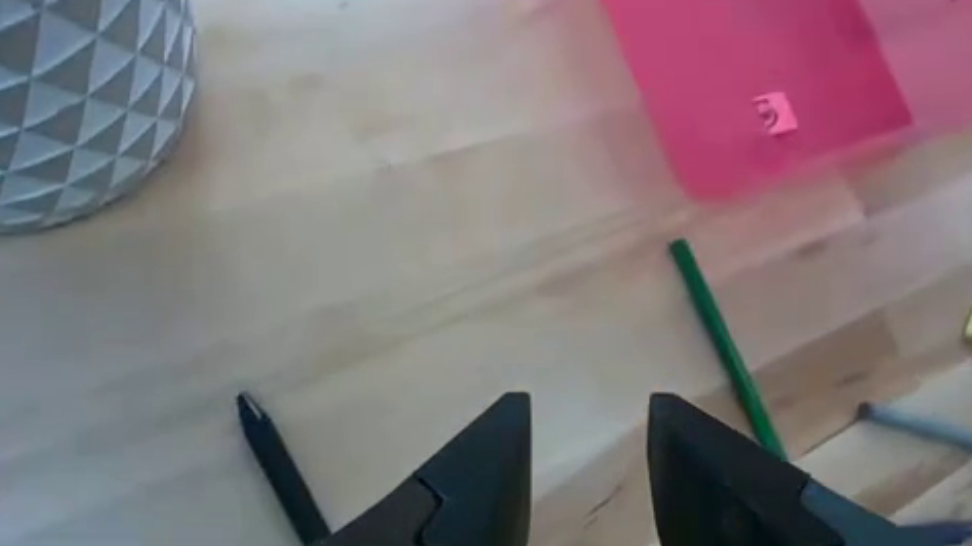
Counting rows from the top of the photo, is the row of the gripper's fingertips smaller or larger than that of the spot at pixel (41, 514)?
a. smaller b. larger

a

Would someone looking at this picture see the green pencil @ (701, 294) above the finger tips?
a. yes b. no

a

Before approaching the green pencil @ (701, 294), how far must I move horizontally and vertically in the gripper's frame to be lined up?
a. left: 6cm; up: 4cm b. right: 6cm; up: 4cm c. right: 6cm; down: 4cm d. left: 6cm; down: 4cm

c

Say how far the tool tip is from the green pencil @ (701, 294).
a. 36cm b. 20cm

b

